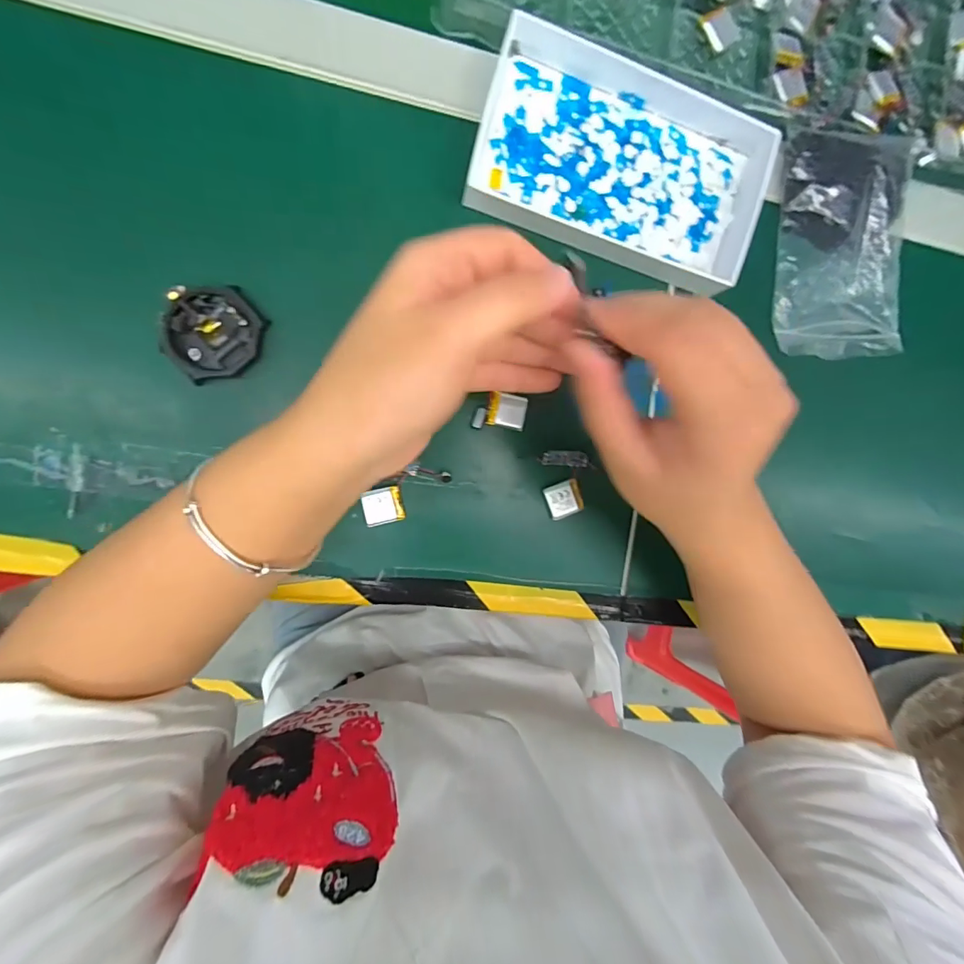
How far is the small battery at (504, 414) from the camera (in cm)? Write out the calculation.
Edge pixels: (487, 407), (526, 415)
Actual size ≈ 2.5 cm
Apparent size = √((526 - 487)² + (415 - 407)²) = 40 px
Focal length ≈ 470 px
Depth = focal length · actual size / apparent size = 470 · 2.5 / 40 = 29.4 cm
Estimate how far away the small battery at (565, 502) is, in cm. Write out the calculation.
Edge pixels: (547, 506), (581, 494)
Actual size ≈ 2.4 cm
Apparent size = √((581 - 547)² + (506 - 494)²) = 36 px
Depth = focal length · actual size / apparent size = 470 · 2.4 / 36 = 31.3 cm
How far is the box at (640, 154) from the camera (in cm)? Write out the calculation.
Edge pixels: (484, 105), (760, 212)
Actual size ≈ 18.1 cm
Apparent size = √((760 - 484)² + (212 - 105)²) = 296 px
Depth = focal length · actual size / apparent size = 470 · 18.1 / 296 = 28.7 cm
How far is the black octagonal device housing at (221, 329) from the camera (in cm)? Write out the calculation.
Edge pixels: (160, 326), (269, 326)
Actual size ≈ 6.2 cm
Apparent size = 269 - 160 = 109 px
Depth = focal length · actual size / apparent size = 470 · 6.2 / 109 = 26.7 cm
